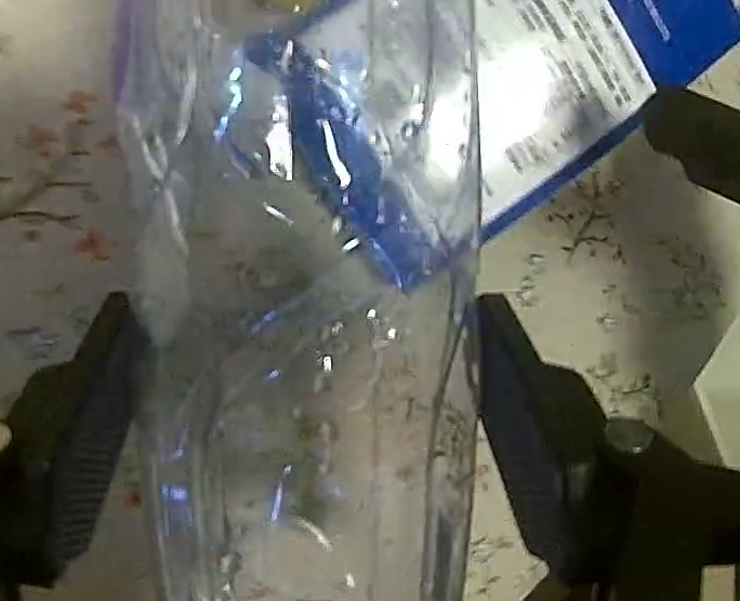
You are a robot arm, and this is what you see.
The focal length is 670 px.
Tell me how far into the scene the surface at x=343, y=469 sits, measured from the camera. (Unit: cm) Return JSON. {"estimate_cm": 9.7}
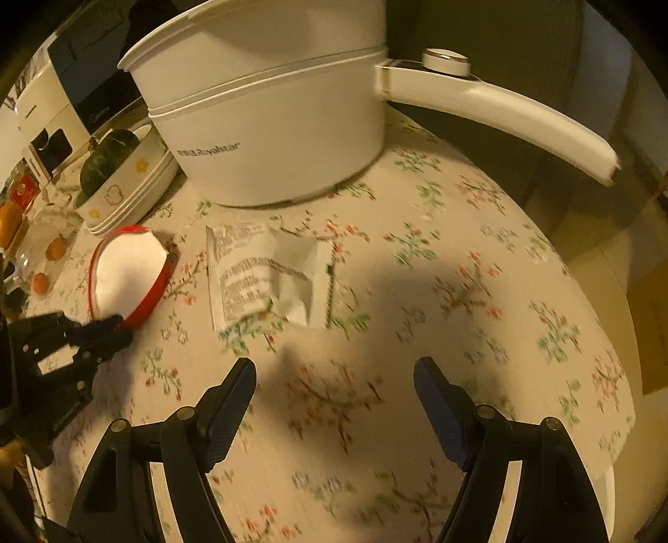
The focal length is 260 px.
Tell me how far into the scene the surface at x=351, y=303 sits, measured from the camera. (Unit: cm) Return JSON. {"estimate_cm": 16.1}
